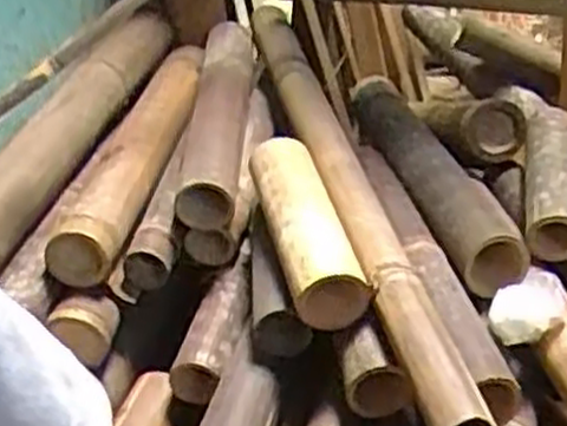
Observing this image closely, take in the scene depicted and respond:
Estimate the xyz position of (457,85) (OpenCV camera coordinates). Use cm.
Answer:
(29.7, -21.6, 157.3)

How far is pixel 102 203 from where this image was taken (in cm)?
100.0

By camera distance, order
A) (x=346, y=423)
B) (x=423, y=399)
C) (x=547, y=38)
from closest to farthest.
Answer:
(x=423, y=399) → (x=346, y=423) → (x=547, y=38)

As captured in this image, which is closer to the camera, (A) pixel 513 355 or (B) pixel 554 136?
(A) pixel 513 355

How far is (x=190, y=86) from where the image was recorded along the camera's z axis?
1229mm

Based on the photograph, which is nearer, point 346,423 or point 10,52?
point 346,423

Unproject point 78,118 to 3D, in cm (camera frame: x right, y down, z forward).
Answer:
(-24.5, -11.2, 116.9)

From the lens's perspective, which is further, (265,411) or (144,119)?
(144,119)

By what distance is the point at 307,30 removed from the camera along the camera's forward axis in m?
1.256

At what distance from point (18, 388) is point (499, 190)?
919mm

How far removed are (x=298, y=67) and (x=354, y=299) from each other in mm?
389

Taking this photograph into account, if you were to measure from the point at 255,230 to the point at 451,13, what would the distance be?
1.722 feet

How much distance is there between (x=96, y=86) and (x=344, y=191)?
0.394 meters

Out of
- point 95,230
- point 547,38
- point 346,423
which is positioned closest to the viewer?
point 346,423

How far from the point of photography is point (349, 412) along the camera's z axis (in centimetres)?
85.8

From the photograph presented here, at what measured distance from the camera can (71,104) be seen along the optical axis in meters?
1.166

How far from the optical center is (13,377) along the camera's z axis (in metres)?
0.327

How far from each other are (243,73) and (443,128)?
0.261 m

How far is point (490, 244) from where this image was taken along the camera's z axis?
934mm

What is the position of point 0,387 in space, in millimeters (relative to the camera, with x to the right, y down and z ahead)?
(-96, 60, 323)

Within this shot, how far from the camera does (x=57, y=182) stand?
111.8cm

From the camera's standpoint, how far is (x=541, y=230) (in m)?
0.988

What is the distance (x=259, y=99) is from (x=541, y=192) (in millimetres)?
417
